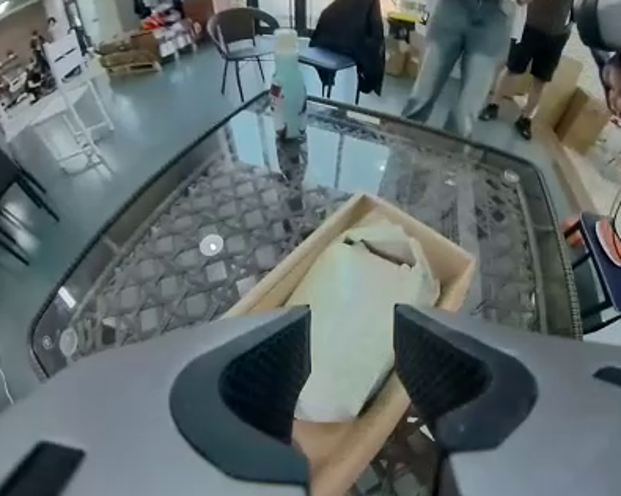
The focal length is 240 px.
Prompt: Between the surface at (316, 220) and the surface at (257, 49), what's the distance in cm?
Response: 182 cm

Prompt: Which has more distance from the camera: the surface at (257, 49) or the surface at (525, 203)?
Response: The surface at (257, 49)

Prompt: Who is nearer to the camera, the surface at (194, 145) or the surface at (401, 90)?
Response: The surface at (194, 145)

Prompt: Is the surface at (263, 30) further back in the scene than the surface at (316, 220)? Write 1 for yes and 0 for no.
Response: 1

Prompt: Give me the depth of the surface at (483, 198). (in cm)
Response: 30 cm

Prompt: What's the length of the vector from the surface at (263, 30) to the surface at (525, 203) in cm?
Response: 391 cm

